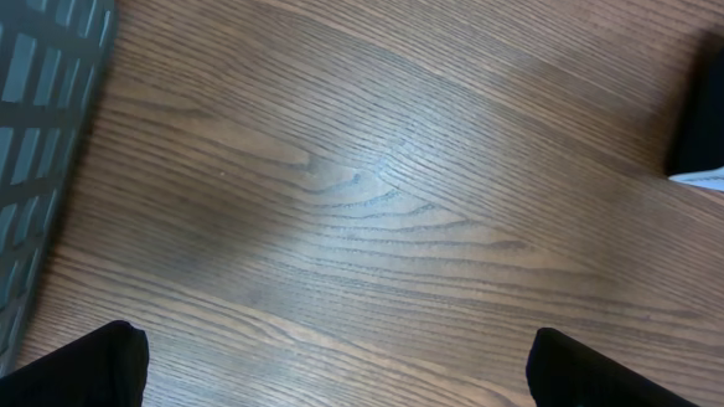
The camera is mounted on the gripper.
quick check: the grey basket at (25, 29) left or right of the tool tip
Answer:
left
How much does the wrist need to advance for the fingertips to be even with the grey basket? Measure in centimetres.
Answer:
8.8
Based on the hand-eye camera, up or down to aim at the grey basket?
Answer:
up
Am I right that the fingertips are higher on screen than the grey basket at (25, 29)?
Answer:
no
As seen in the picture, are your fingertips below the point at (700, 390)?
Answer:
no
